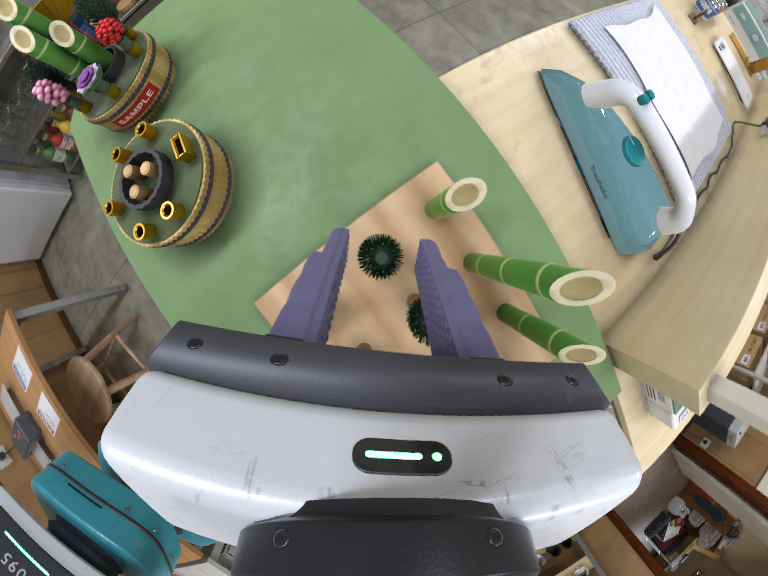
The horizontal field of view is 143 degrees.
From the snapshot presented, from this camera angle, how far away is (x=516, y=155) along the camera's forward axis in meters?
0.341

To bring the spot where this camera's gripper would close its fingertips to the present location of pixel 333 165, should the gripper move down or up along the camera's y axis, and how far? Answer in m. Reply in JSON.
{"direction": "up", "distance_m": 0.104}

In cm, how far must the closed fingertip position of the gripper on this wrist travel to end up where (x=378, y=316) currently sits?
13.0

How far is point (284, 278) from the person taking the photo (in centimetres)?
31.2

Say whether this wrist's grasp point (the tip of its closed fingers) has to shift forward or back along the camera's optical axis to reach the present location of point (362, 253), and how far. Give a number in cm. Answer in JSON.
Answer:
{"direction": "forward", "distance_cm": 3.8}

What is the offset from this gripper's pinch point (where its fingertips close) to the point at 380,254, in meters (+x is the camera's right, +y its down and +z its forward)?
(-0.002, 0.003, 0.000)

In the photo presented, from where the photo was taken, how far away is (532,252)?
1.083 feet

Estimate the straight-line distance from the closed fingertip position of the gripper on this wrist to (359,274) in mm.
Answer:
112

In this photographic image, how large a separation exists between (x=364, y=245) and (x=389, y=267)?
1.38 inches

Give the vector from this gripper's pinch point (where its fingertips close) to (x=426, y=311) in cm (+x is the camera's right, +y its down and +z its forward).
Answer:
(2.3, 3.8, -5.0)

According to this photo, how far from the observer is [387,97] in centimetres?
29.6

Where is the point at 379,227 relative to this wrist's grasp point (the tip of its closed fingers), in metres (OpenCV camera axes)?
(-0.004, -0.036, 0.103)

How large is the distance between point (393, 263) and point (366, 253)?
2.5cm

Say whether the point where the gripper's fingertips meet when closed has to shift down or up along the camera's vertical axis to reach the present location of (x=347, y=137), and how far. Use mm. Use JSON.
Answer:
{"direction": "up", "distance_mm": 135}

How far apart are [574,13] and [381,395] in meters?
2.195

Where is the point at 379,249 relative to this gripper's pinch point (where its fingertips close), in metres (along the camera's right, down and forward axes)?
(-0.002, -0.001, 0.005)

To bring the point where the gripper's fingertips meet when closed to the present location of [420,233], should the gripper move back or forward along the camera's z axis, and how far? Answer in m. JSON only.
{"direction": "forward", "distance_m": 0.106}

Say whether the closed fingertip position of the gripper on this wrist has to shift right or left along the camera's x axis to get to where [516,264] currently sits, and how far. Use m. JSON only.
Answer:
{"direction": "right", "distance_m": 0.094}

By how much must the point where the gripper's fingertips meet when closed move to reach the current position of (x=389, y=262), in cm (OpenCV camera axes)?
(0.5, 0.8, 1.1)

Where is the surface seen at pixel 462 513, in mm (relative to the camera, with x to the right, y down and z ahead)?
(13, 36, 39)
